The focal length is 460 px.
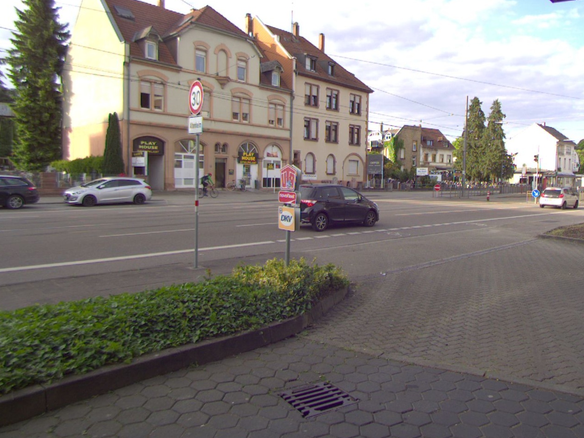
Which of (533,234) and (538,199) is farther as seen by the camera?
(538,199)

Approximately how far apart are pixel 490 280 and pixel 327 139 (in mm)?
42108

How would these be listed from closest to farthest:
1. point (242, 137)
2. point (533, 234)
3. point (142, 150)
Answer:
point (533, 234) → point (142, 150) → point (242, 137)

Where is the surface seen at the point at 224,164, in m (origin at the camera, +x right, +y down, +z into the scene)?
(-5.76, -4.51, 40.24)

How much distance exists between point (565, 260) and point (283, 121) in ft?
122

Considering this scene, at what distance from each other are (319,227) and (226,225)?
9.75 ft

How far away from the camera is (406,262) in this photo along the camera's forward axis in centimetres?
929

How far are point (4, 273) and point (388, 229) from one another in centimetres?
1060

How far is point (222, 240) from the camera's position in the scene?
40.2 ft

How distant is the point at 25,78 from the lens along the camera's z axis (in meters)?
41.6

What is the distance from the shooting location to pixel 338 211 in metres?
15.5

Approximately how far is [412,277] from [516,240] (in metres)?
6.09

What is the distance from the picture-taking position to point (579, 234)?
11.7 meters

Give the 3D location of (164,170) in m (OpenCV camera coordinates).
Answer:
(-9.71, -3.60, 36.48)

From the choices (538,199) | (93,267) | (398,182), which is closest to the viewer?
(93,267)

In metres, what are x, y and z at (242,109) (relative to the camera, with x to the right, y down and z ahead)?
(-4.27, -9.40, 41.11)

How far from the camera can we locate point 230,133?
40.1m

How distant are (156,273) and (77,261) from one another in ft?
7.68

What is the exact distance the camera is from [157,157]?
37.1m

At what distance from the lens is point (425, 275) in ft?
25.9

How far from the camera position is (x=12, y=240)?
1157 centimetres

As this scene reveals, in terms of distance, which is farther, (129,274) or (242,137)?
(242,137)

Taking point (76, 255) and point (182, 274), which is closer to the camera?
point (182, 274)
